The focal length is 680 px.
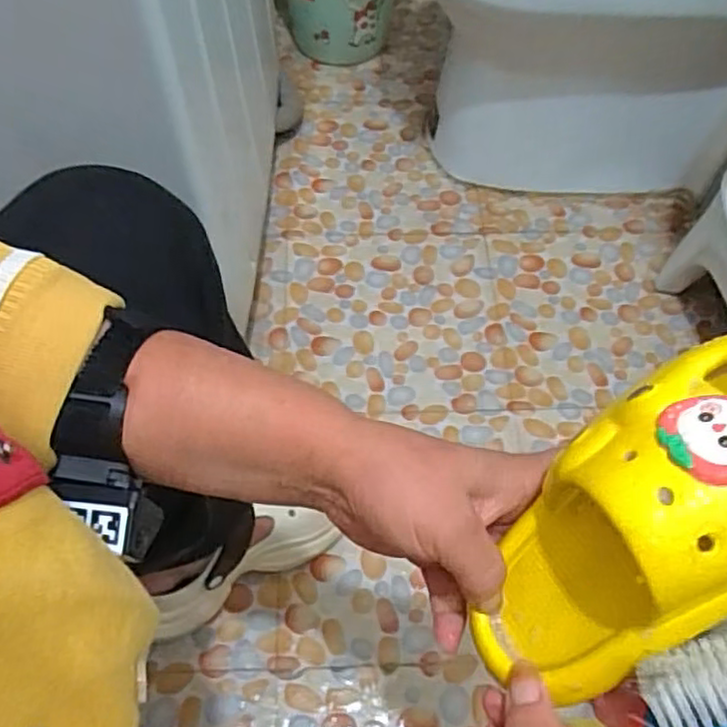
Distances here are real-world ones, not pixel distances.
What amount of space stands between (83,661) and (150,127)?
47.3 centimetres

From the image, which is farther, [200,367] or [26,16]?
[26,16]

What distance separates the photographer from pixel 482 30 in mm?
850

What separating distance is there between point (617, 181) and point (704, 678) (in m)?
0.97

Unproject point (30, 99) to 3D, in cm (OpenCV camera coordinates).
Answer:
(-26.9, -21.4, 54.8)

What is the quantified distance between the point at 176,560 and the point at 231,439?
379 mm

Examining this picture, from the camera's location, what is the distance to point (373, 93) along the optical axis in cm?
119.1

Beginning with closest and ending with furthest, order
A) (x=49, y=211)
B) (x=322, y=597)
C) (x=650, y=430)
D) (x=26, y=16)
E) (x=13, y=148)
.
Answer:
(x=650, y=430), (x=49, y=211), (x=26, y=16), (x=13, y=148), (x=322, y=597)

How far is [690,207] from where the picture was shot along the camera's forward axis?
1.08 m

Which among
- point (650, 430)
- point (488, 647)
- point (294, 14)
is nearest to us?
point (650, 430)

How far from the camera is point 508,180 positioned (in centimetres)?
111.3

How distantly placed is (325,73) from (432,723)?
40.27 inches

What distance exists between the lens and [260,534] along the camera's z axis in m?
0.71

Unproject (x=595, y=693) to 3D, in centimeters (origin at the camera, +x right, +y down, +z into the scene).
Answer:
(9.6, 13.6, 28.2)

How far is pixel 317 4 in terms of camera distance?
1109 millimetres

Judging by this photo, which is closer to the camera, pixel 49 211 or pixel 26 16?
pixel 49 211

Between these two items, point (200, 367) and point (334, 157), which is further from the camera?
point (334, 157)

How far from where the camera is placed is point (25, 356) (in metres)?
0.31

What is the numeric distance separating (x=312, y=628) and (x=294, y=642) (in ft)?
0.08

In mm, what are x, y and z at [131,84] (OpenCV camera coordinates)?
(-184, -222, 539)

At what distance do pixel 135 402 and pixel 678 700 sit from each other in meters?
0.25

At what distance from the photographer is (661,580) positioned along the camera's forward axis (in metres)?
0.23

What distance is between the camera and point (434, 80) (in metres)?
1.22
